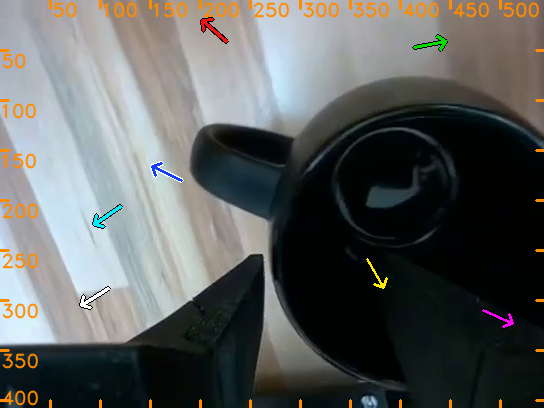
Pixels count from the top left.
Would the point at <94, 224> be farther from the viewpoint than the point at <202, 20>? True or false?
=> True
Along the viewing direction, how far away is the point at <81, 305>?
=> Its depth is about 28.1 cm.
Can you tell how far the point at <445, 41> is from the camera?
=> Somewhere near 18.0 cm.
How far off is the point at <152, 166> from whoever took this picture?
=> Depth: 24.0 cm.
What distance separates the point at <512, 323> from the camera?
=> Maybe 6.3 cm.
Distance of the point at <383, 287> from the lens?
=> That's 10.2 cm.
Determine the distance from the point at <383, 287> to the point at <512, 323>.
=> It comes to 4.1 cm.
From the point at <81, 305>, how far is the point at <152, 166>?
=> Estimated: 12.8 cm.
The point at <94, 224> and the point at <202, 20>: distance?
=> 15.6 cm or so.
